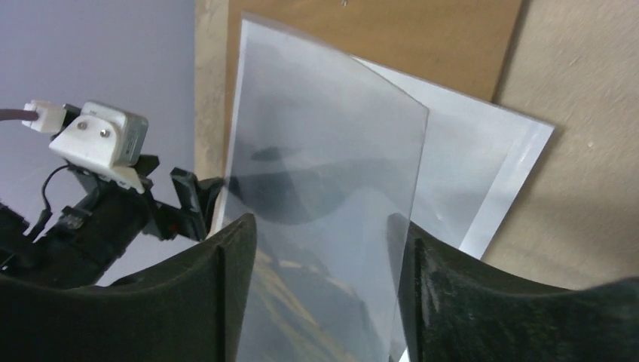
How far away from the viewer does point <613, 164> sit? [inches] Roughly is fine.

5

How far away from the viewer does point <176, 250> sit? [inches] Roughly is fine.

21

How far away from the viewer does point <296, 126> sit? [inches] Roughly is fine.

11

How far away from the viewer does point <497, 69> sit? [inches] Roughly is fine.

6

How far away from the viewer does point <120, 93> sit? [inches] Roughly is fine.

17

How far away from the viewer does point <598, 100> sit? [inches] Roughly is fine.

5

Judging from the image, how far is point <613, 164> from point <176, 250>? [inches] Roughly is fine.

22

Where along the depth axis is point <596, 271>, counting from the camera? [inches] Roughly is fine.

5

